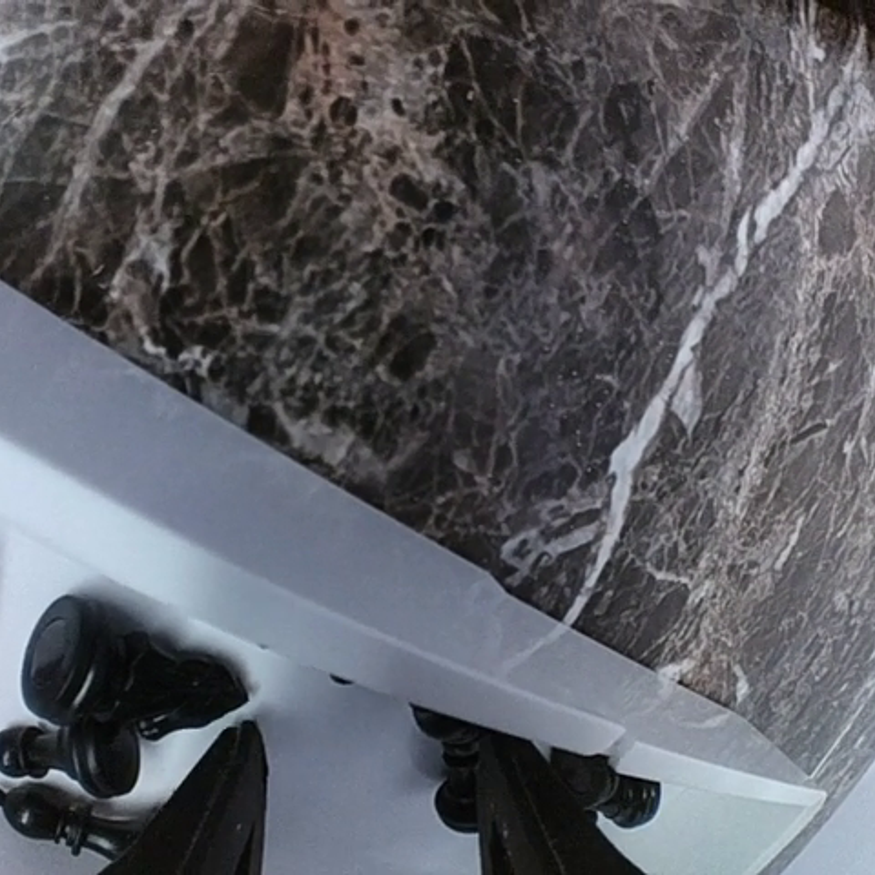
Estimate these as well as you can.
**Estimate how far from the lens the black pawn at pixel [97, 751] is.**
74 mm

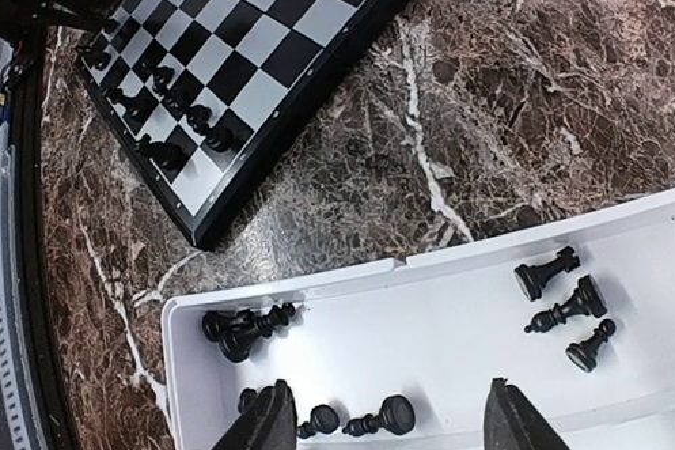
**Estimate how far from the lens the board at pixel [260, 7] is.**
301 mm

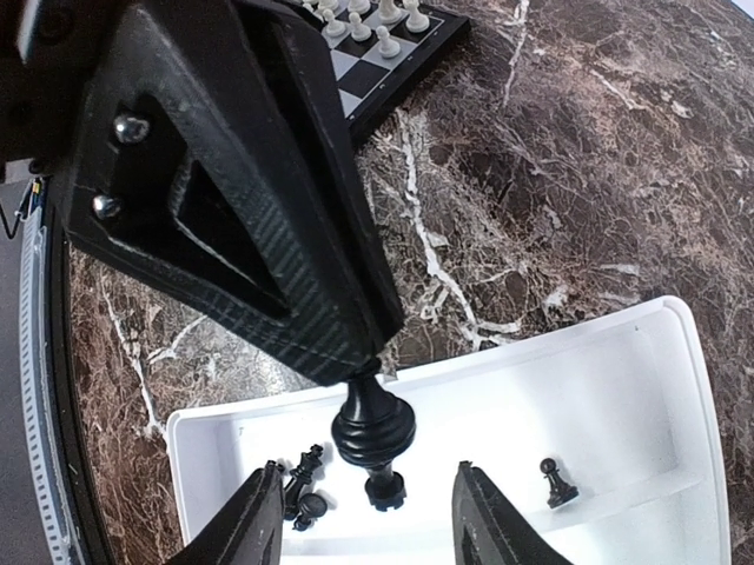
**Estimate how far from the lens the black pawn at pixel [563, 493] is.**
155 mm

